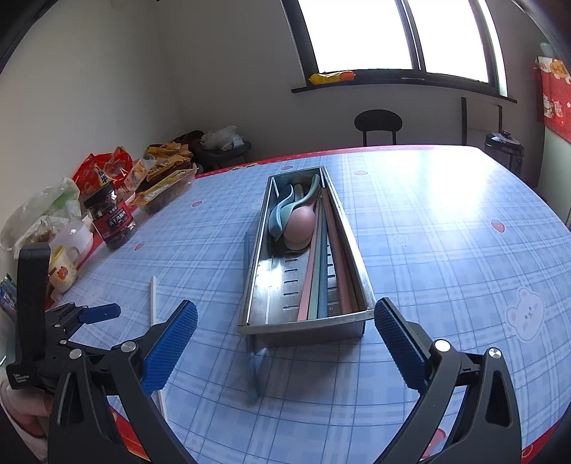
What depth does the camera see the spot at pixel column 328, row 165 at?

45.9 cm.

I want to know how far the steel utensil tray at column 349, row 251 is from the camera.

18.5 cm.

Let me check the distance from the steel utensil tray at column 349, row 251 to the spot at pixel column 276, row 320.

8.9 cm.

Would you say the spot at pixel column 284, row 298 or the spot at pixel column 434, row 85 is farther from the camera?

The spot at pixel column 434, row 85.

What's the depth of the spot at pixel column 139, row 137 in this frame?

90.7 cm.

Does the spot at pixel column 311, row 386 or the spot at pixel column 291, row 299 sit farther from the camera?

The spot at pixel column 291, row 299.

